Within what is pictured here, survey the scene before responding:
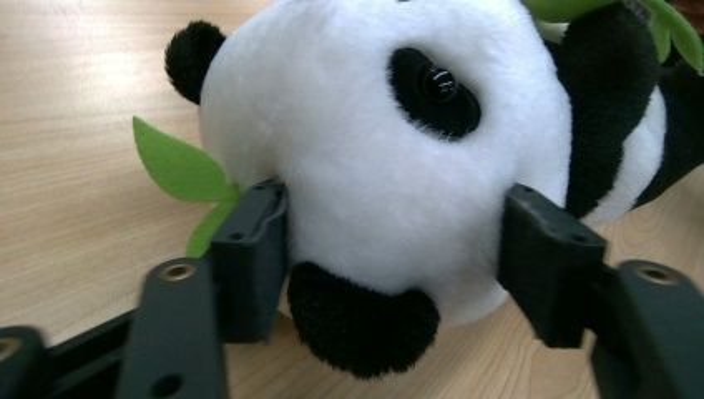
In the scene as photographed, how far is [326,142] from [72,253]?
0.104 metres

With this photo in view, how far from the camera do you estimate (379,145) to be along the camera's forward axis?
3.53 inches

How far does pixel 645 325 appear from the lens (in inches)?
2.05

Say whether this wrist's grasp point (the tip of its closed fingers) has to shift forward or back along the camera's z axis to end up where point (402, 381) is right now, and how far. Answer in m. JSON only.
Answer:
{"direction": "forward", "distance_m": 0.025}

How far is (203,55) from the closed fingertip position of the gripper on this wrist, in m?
0.090

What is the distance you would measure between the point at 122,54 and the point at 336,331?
0.199m

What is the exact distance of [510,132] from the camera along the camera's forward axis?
0.099 metres

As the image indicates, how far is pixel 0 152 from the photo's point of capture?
0.458 feet

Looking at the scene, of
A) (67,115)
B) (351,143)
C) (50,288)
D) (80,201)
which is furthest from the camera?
(67,115)

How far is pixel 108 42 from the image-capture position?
0.657 feet

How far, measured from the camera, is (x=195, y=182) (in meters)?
0.105

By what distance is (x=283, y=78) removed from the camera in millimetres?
97

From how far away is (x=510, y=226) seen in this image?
8.3 cm

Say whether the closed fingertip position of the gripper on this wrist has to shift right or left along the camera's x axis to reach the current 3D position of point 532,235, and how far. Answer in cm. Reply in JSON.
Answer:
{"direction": "right", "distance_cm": 2.8}

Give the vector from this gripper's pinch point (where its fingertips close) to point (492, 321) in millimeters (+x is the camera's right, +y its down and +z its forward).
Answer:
(58, 51, 59)

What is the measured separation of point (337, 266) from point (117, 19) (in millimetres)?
228

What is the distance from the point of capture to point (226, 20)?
0.847 ft

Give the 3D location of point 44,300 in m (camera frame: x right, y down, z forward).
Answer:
(-0.098, 0.032, 0.114)

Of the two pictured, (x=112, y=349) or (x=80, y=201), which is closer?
(x=112, y=349)

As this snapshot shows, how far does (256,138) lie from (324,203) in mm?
25

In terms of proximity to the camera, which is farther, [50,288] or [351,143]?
[50,288]

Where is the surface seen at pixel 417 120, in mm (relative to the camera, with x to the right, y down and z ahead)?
(17, -20, 93)

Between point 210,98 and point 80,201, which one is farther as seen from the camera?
point 80,201

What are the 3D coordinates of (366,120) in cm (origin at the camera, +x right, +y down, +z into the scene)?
(0.3, -2.0, 9.0)

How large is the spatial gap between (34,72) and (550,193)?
22.4 centimetres

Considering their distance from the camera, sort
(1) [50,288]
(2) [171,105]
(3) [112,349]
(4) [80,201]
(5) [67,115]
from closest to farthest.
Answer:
(3) [112,349] → (1) [50,288] → (4) [80,201] → (5) [67,115] → (2) [171,105]
